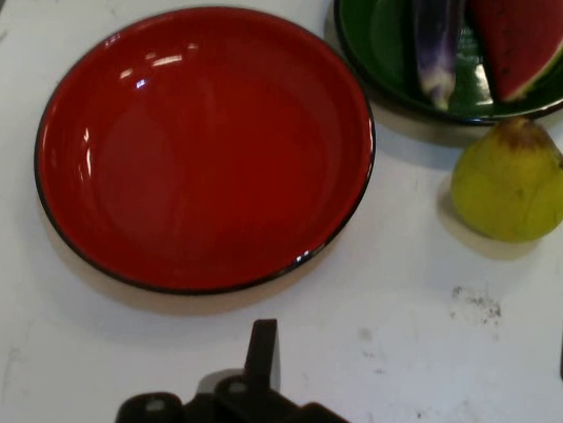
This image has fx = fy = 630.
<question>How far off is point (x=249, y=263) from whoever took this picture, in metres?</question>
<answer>Around 0.448 m.</answer>
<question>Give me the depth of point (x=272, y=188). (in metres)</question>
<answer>Approximately 0.482 m.</answer>
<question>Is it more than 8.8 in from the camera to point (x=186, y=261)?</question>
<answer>Yes.</answer>
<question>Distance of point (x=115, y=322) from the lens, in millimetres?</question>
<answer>I'd estimate 443 mm.</answer>
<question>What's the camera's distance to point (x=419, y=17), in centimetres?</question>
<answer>It's roughly 51.3 cm from the lens.</answer>
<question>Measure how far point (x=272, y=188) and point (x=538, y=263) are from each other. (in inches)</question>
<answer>I'd say 7.9 in.</answer>
